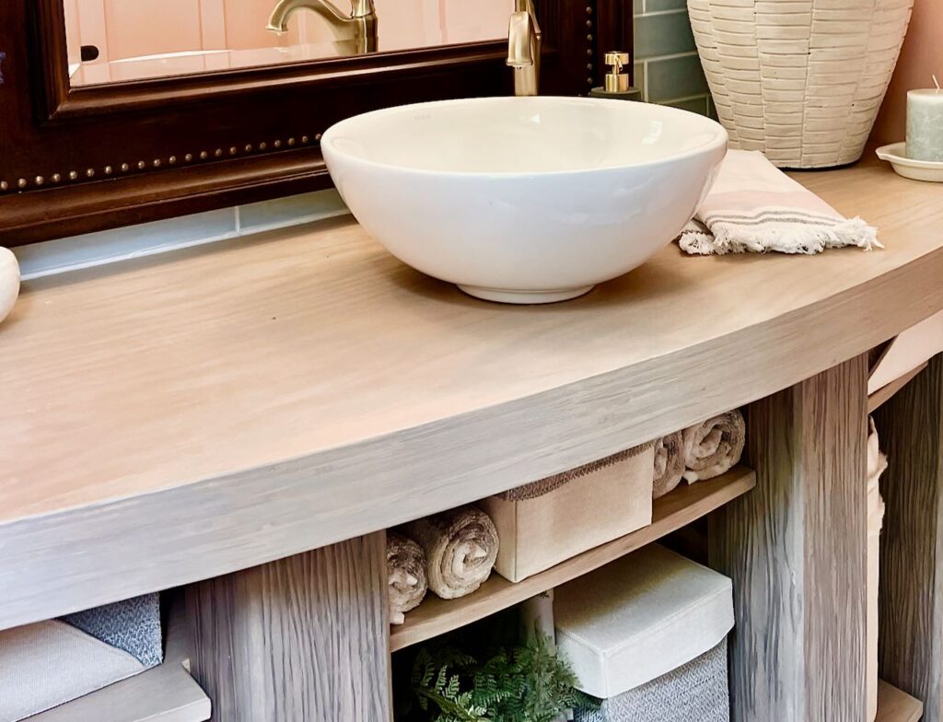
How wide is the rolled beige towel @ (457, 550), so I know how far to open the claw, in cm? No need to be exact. 8
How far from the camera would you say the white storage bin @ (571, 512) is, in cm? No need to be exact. 172
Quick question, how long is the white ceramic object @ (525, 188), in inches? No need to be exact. 14
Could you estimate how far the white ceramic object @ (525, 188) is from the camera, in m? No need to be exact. 1.60
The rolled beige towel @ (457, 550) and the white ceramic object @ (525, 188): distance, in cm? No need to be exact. 35
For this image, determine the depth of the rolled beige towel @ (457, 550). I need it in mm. 1639
